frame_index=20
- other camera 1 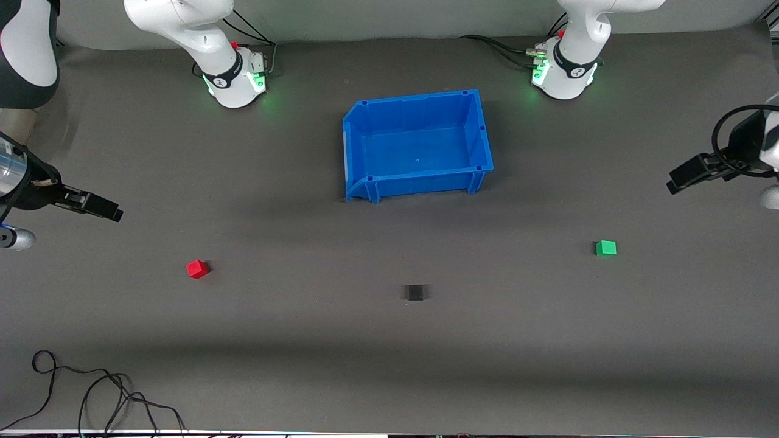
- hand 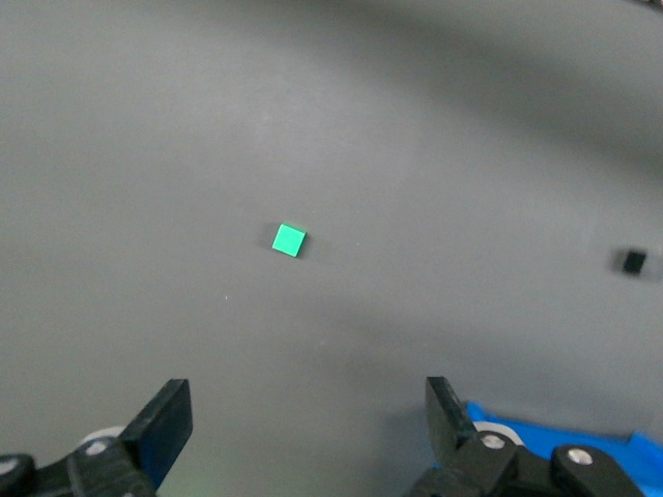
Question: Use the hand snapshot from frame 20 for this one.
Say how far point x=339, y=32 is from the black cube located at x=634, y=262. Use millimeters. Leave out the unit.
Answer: 545

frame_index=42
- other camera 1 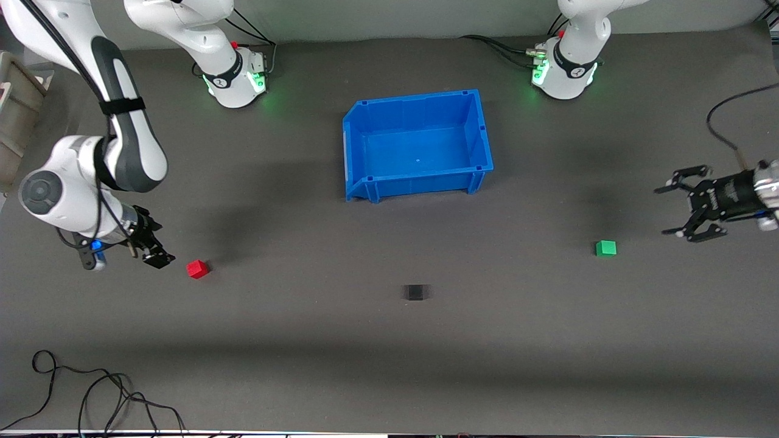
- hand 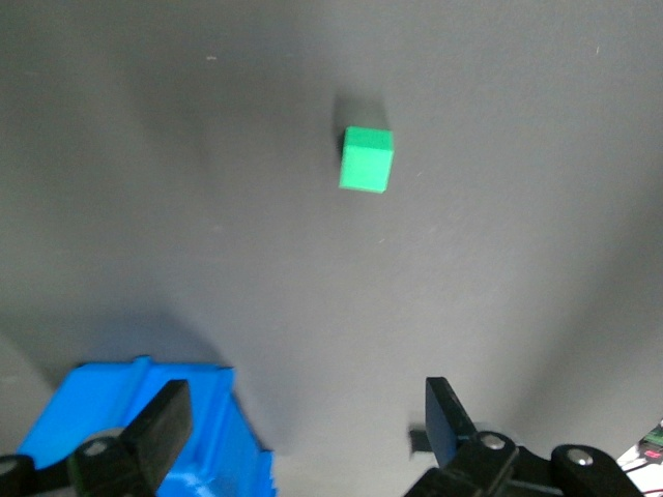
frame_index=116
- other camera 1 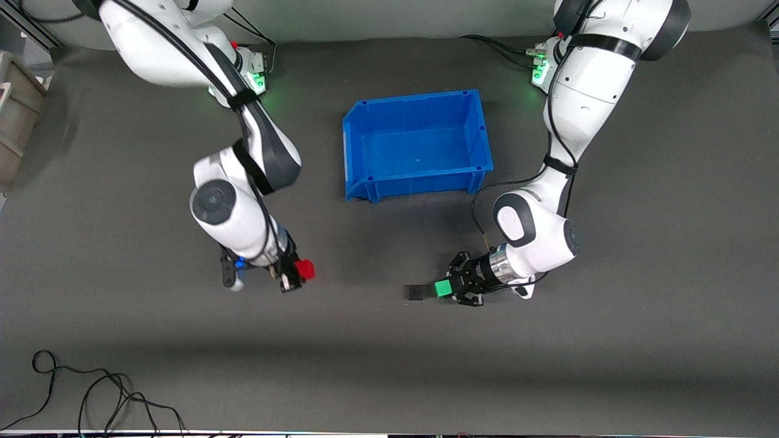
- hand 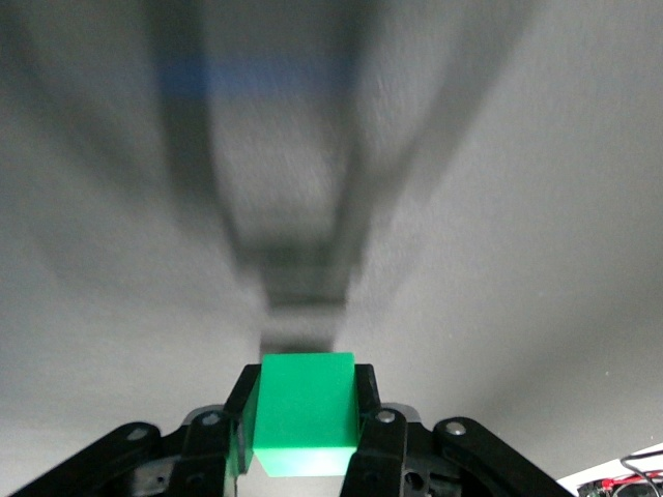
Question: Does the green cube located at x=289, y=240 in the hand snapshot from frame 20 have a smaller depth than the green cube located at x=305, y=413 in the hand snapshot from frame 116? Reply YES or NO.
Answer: NO.

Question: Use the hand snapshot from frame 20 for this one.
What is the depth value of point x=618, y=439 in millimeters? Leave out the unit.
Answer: 636

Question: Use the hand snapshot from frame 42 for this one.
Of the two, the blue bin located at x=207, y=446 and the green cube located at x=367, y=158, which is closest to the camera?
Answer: green cube

